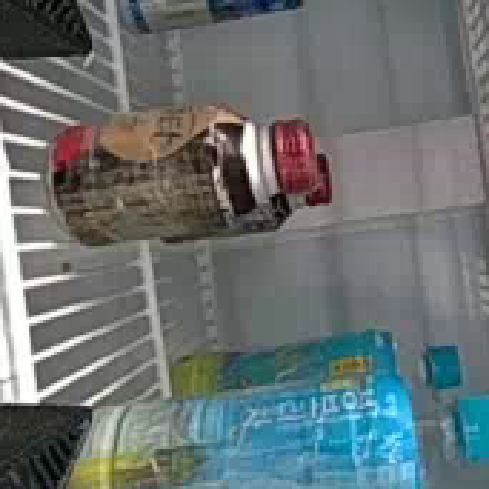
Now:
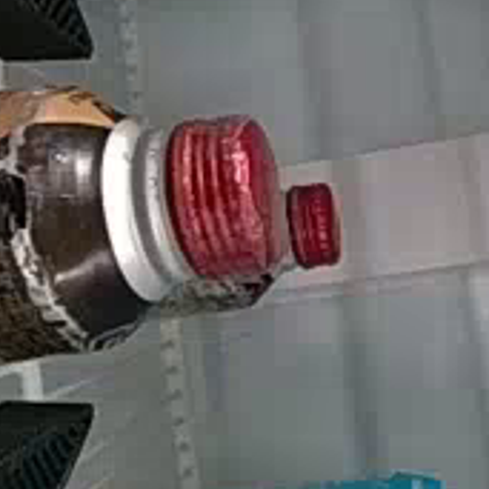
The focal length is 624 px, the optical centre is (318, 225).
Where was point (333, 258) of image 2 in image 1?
[327, 200]
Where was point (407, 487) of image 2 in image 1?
[372, 335]
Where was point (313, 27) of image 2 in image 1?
[306, 43]
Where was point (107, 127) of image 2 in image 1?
[241, 124]
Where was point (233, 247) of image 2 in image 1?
[300, 177]
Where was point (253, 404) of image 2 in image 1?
[261, 313]
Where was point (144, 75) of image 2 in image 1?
[182, 75]
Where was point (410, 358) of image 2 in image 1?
[373, 279]
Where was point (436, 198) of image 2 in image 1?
[392, 167]
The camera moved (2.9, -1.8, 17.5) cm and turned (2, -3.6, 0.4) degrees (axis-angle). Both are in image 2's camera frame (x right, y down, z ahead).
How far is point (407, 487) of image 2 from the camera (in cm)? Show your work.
Match in image 1: (372, 335)
Lens distortion: small
Corrected for the turn = (372, 335) rotated by (-2, 3.6, -0.4) degrees = (413, 358)
Parallax in y = 358 - 487 = -129 px
Pixels from centre = 358 - 225 = 133 px
Depth = (focal length * move down - pixels from centre * move ahead) / parallax = (624 * (-1.8) - 133 * 17.5) / (-129) = (-1123.2 - 2327.5) / (-129) = -3450.7 / (-129) = 26.7 cm
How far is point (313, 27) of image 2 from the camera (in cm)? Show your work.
Match in image 1: (306, 43)
Lens distortion: small
Corrected for the turn = (306, 43) rotated by (-2, 3.6, -0.4) degrees = (344, 66)
Parallax in y = 66 - 27 = 39 px
Pixels from centre = 66 - 225 = -159 px
Depth = (focal length * move down - pixels from centre * move ahead) / parallax = (624 * (-1.8) - (-159) * 17.5) / 39 = (-1123.2 - (-2782.5)) / 39 = 1659.3 / 39 = 42.5 cm
